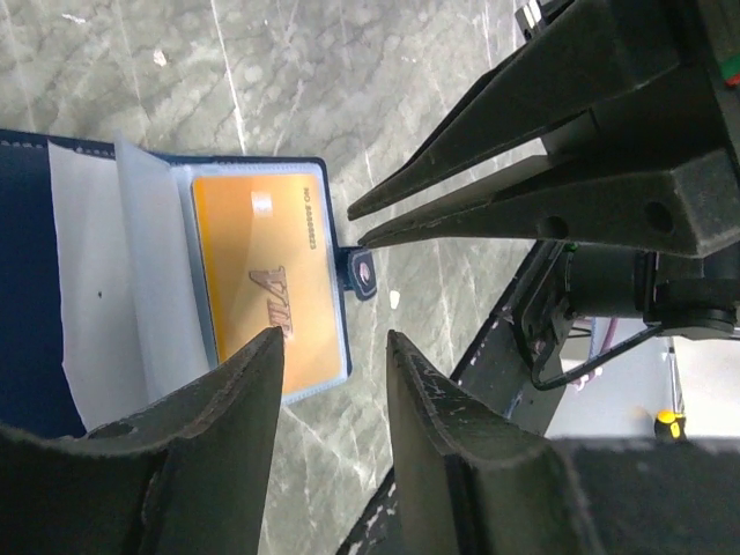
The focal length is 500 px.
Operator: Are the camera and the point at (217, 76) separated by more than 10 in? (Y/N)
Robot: N
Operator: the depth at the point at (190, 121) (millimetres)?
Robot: Approx. 186 mm
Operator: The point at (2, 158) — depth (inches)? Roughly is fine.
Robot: Approx. 4 in
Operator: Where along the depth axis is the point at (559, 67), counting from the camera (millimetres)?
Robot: Approx. 113 mm
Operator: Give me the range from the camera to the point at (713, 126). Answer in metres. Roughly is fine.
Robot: Approx. 0.10 m
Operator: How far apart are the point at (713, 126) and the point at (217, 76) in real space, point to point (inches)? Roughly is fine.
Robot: Approx. 7 in
